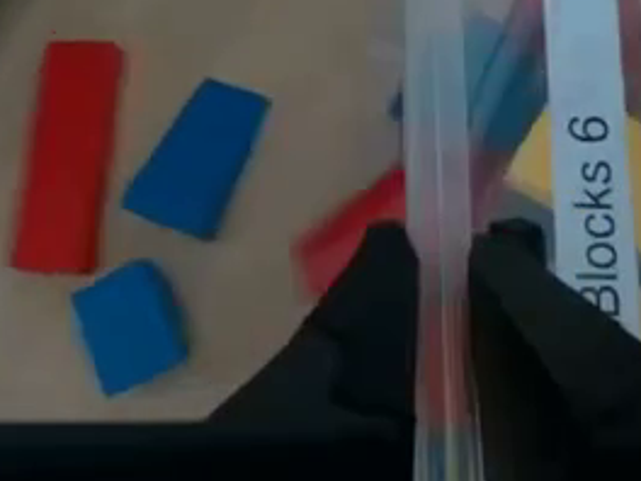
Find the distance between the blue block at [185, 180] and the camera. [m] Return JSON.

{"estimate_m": 0.289}

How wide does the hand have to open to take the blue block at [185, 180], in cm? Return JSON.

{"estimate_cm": 3.2}

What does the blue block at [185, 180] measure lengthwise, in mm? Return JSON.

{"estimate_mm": 57}

